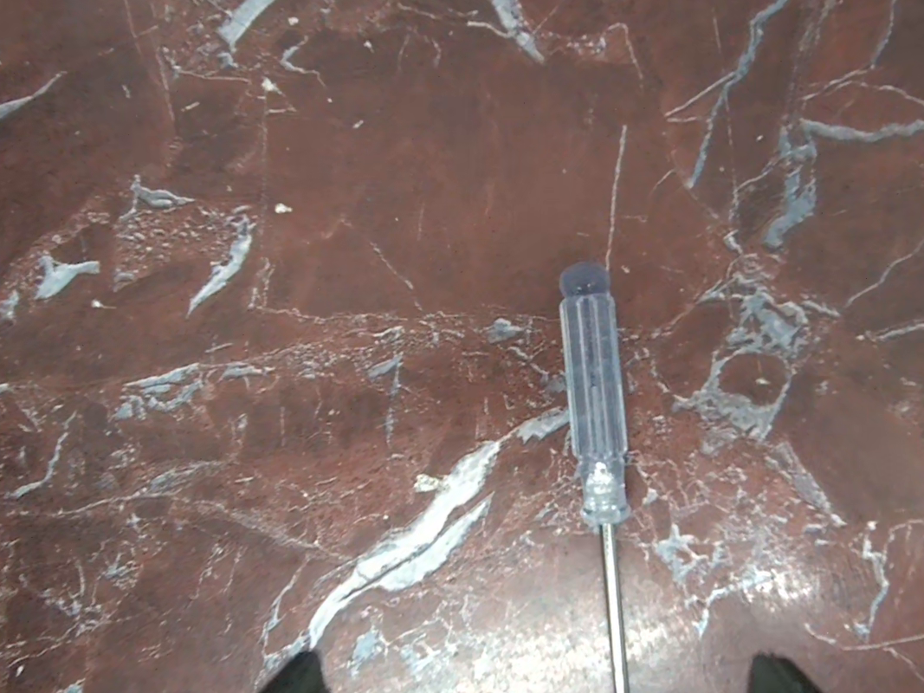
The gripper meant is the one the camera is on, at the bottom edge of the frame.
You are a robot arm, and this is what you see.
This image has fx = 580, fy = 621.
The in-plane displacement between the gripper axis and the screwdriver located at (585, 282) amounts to 0.6 inches to the right and 1.0 inches up.
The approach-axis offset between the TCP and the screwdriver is 4.3 inches.
